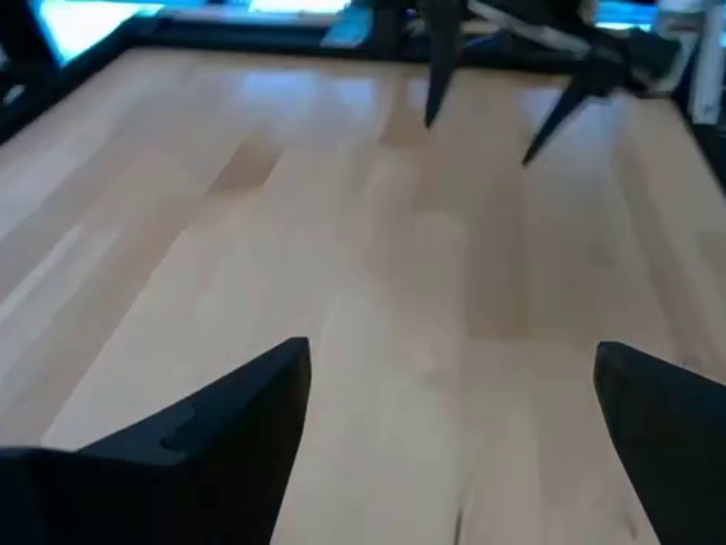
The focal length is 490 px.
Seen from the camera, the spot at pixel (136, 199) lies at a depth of 17.9 in.
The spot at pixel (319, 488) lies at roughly 10.4 in from the camera.
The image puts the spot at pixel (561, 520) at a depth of 9.6 in.
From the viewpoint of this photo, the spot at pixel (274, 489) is 3.4 in away.
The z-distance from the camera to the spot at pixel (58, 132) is 21.4 in.
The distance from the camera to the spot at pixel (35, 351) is 13.3 in.
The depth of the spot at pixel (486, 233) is 15.8 in.
